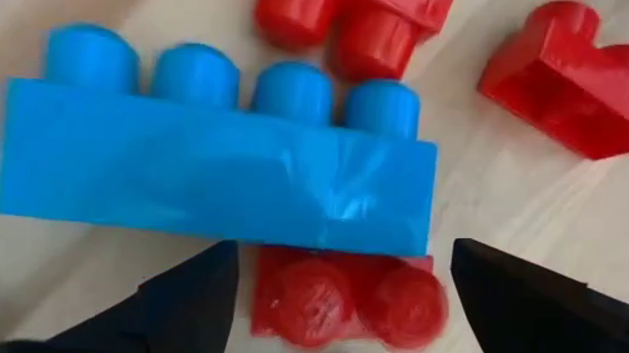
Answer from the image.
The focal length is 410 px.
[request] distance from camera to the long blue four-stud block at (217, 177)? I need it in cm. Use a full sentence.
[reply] The z-distance from the camera to the long blue four-stud block at (217, 177) is 11.7 centimetres.
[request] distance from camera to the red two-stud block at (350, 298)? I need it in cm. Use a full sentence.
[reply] The z-distance from the camera to the red two-stud block at (350, 298) is 12.4 centimetres.
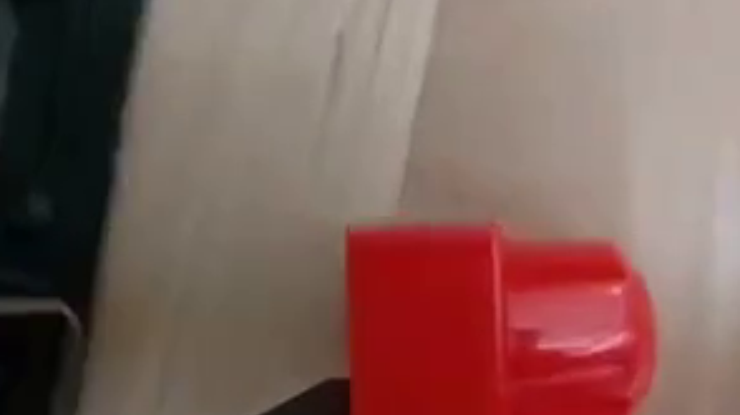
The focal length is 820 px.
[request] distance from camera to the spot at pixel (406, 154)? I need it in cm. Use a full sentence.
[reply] The z-distance from the camera to the spot at pixel (406, 154) is 12.7 centimetres.
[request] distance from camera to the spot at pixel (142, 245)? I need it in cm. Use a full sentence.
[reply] The z-distance from the camera to the spot at pixel (142, 245) is 13.2 centimetres.
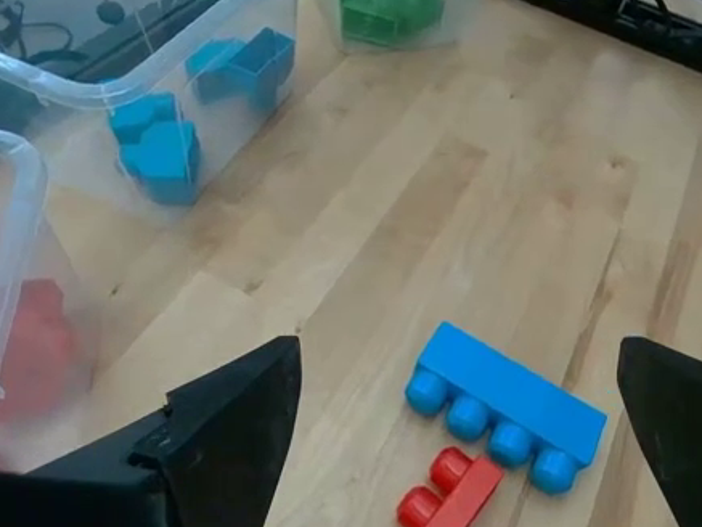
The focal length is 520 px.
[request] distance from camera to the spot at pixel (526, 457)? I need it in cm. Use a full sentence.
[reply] The z-distance from the camera to the spot at pixel (526, 457) is 32.6 centimetres.
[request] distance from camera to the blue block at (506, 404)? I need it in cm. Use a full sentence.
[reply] The z-distance from the camera to the blue block at (506, 404) is 33.4 centimetres.
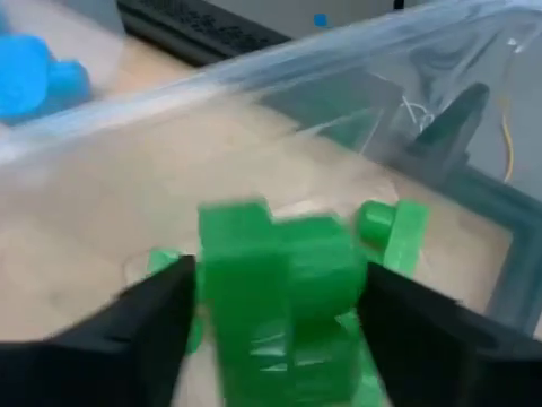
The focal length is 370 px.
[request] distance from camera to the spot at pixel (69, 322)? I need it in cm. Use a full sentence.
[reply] The z-distance from the camera to the spot at pixel (69, 322) is 23.8 centimetres.
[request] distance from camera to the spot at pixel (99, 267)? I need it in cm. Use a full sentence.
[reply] The z-distance from the camera to the spot at pixel (99, 267) is 24.9 centimetres.
